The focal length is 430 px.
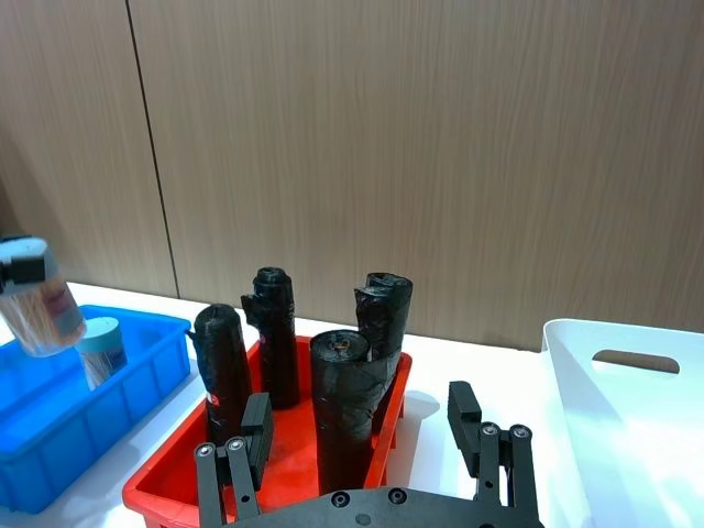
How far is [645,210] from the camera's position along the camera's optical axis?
0.491m

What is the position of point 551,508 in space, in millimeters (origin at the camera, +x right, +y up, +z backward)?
(157, -191, -335)

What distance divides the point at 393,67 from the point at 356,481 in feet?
1.481

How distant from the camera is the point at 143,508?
295 millimetres

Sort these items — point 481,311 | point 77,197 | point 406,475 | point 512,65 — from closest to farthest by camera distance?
point 406,475, point 512,65, point 481,311, point 77,197

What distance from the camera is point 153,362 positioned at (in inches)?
19.17

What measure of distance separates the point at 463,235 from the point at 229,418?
0.364 m

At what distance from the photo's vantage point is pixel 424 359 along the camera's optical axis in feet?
1.930

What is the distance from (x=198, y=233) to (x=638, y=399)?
632mm

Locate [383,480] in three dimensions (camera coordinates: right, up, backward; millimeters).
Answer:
(30, -191, -382)

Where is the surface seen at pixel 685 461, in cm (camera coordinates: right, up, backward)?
(32.1, -18.8, -41.1)

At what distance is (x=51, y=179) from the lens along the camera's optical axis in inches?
29.76

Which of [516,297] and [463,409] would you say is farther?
[516,297]

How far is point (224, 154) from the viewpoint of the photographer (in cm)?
63.8

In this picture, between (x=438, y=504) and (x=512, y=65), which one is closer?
(x=438, y=504)

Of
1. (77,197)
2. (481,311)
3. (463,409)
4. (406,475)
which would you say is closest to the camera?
(463,409)

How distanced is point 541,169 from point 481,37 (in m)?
0.166

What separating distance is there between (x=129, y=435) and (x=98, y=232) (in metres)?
0.448

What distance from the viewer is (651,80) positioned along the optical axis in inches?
17.59

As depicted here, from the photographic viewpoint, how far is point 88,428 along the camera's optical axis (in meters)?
0.405

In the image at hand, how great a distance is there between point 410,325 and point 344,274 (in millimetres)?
123

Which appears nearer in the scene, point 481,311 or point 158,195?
point 481,311

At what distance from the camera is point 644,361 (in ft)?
1.816
